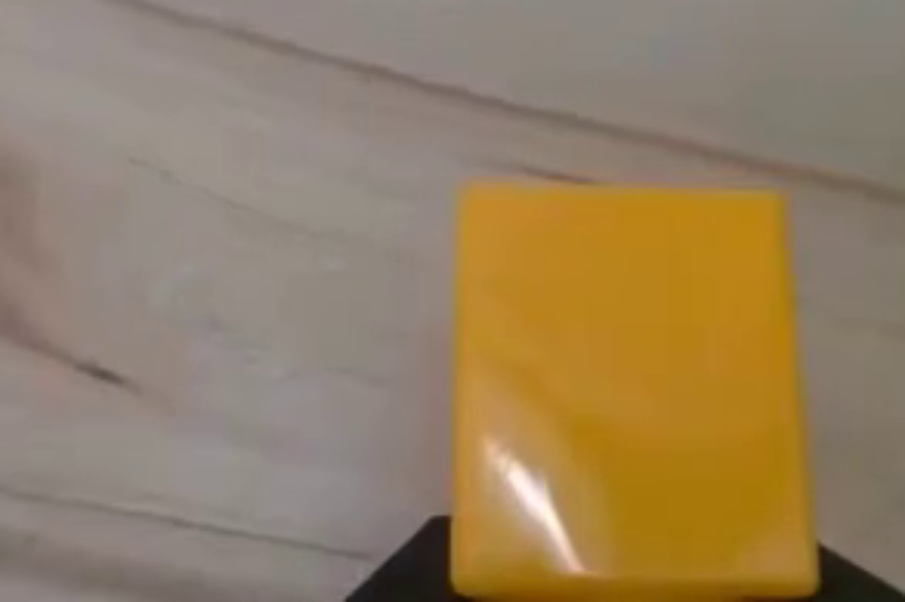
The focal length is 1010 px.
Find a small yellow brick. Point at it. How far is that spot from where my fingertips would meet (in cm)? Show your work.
Where the fingertips would meet: pixel (618, 559), depth ≈ 10.9 cm
Small yellow brick: pixel (634, 418), depth ≈ 9.1 cm
Ahead = object depth − fingertip depth = 9.1 − 10.9 = -1.8 cm
Right of the fingertips ≈ 0.0 cm
Down from the fingertips ≈ -1.6 cm
Total distance = √(ahead² + right² + down²) = √((-1.8)² + 0.0² + (-1.6)²) = 2.4 cm
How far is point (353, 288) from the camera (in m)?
0.123
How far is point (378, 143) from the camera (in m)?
0.129
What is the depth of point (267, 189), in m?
0.125
